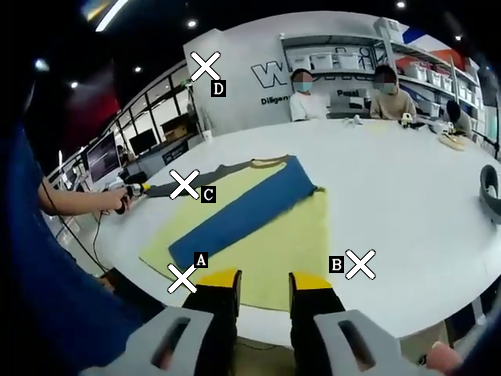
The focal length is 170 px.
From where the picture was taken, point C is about 551 mm away.
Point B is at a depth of 178 mm.
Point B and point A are 267 mm apart.
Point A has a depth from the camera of 221 mm.
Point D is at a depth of 2165 mm.
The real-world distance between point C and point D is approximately 2894 mm.
